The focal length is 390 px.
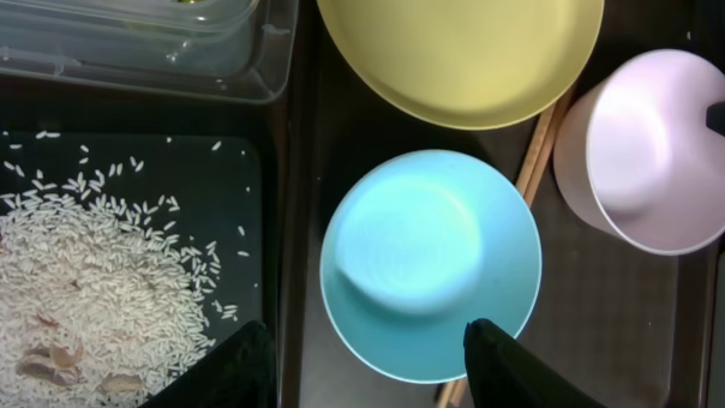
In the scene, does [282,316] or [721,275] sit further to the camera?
[721,275]

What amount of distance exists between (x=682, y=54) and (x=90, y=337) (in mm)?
369

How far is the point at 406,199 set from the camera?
9.49 inches

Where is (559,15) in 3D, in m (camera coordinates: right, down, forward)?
(0.131, -0.125, 0.254)

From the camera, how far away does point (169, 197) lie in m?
0.217

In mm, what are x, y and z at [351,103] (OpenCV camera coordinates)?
(-7, -61, 236)

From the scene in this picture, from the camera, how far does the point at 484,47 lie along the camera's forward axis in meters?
0.249

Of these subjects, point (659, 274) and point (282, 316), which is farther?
point (659, 274)

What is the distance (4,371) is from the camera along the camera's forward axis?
203 millimetres

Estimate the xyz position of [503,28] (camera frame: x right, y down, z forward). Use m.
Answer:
(0.092, -0.115, 0.252)

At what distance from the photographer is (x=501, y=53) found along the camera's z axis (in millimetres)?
251

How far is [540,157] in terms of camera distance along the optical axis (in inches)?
10.16

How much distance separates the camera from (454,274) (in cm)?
24.8

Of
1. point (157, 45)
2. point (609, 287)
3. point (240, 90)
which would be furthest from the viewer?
point (609, 287)

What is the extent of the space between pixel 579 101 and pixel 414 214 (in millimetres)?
133

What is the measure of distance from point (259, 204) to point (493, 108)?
0.157 m

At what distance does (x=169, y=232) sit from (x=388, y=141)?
0.137 metres

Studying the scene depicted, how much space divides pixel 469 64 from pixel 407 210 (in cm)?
10.2

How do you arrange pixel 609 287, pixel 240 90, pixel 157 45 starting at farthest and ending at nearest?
1. pixel 609 287
2. pixel 240 90
3. pixel 157 45

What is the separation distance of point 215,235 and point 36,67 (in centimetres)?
12.4

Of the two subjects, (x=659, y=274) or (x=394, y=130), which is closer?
(x=394, y=130)

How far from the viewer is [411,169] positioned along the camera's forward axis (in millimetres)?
223

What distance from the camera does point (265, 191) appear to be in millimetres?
227
